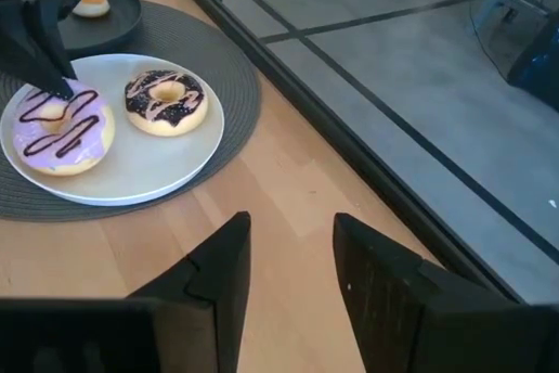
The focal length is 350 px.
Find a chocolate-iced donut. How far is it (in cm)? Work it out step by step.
Location: (165, 92)
Endpoints: (126, 103), (207, 103)
Size in the image = 207 − 126 = 81 px
Actual size ≈ 7.6 cm
Distance = focal length × actual size ÷ size in the image = 350 × 7.6 ÷ 81 = 32.8 cm
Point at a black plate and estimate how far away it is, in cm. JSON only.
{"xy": [90, 35], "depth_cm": 42.3}
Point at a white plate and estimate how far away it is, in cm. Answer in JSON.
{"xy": [148, 166], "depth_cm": 31.5}
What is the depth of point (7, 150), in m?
0.288
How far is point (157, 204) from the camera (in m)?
0.301
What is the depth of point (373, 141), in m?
1.773
